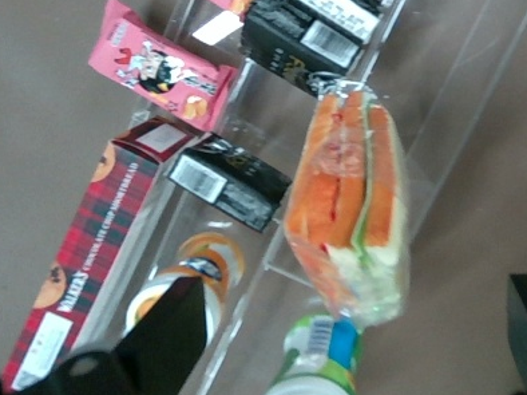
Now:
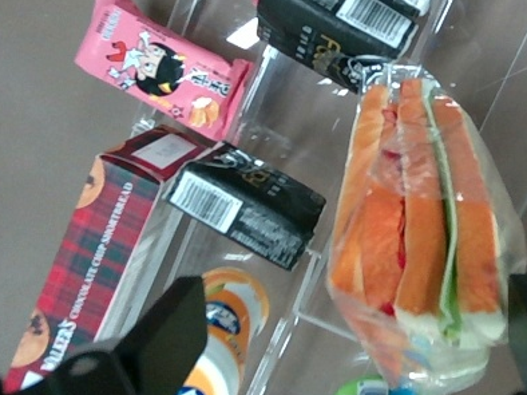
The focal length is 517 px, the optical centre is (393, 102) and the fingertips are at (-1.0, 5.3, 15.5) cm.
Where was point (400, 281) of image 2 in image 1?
[331, 229]
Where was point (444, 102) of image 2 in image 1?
[377, 110]
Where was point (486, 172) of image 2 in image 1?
[397, 161]
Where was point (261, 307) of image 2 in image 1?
[238, 263]
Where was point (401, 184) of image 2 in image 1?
[339, 167]
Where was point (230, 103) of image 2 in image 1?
[216, 100]
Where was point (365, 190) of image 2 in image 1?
[313, 171]
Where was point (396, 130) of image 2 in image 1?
[340, 129]
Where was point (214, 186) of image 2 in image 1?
[205, 167]
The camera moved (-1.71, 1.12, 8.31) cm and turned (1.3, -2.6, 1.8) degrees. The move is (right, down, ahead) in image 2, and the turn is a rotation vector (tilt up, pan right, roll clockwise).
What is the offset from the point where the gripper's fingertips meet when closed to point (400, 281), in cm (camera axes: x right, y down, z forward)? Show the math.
Same point in image 1: (331, 229)
Lens distortion: small
With the camera's turn undone = (331, 229) rotated by (-1.3, 2.6, -1.8) degrees = (359, 242)
Disparity in x = 359 - 400 = -41 px
Pixels from centre = 359 - 393 = -34 px
Depth = (focal length × move right - pixels from centre × move ahead) / disparity = (517 × (-1.71) - (-34) × 8.31) / (-41) = (-884.07 - (-282.54)) / (-41) = -601.53 / (-41) = 14.7 cm
Right of the camera = (x - centre x) × depth / focal length = (400 - 393) × 14.7 / 517 = 0.2 cm
Down from the camera = (y - centre y) × depth / focal length = (281 - 102) × 14.7 / 517 = 5.1 cm
From the fingertips = (right, down, depth) - fingertips = (0.2, 5.1, 14.7) - (-1.0, 5.3, 15.5) = (1.2, -0.2, -0.8) cm
Would the fingertips close on that exact spot? yes
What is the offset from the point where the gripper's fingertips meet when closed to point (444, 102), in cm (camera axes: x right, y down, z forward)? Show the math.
Same point in image 1: (377, 110)
Lens distortion: small
With the camera's turn undone = (377, 110) rotated by (-1.3, 2.6, -1.8) degrees = (401, 122)
Disparity in x = 401 - 444 = -43 px
Pixels from centre = 401 - 393 = 8 px
Depth = (focal length × move right - pixels from centre × move ahead) / disparity = (517 × (-1.71) - 8 × 8.31) / (-43) = (-884.07 - 66.48) / (-43) = -950.55 / (-43) = 22.1 cm
Right of the camera = (x - centre x) × depth / focal length = (444 - 393) × 22.1 / 517 = 2.2 cm
Down from the camera = (y - centre y) × depth / focal length = (102 - 102) × 22.1 / 517 = 0.0 cm
From the fingertips = (right, down, depth) - fingertips = (2.2, 0.0, 22.1) - (-1.0, 5.3, 15.5) = (3.2, -5.3, 6.6) cm
Would the fingertips close on that exact spot? no
